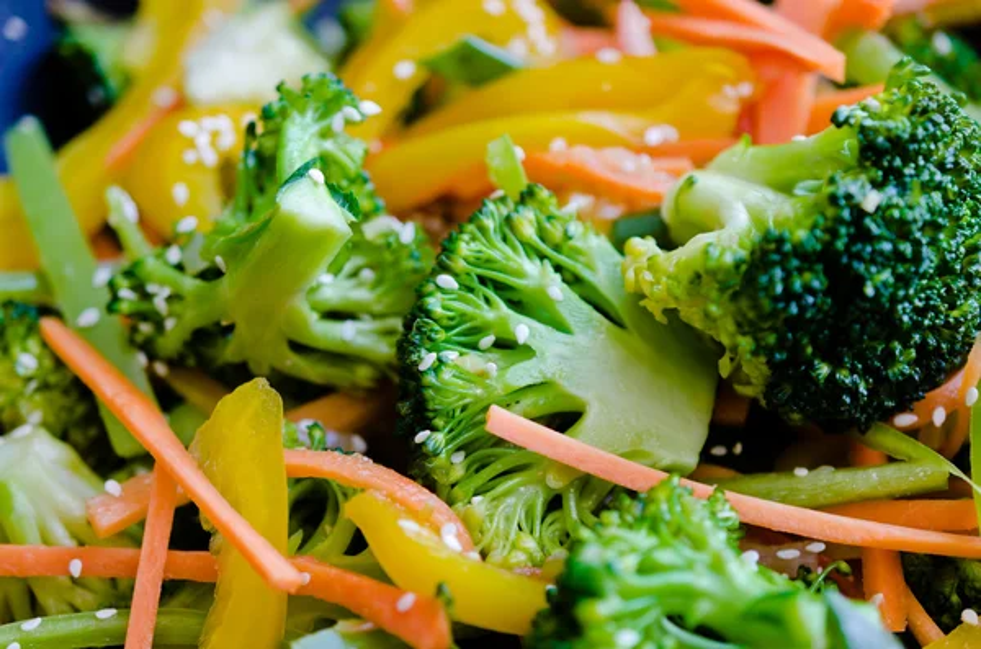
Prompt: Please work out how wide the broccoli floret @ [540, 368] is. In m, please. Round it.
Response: Approximately 0.05 m.

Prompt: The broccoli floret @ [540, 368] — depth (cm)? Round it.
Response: It's about 19 cm away.

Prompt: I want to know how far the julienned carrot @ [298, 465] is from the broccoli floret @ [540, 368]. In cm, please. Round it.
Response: ~3 cm

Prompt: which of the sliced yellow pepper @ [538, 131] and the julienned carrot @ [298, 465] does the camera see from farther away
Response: That's the sliced yellow pepper.

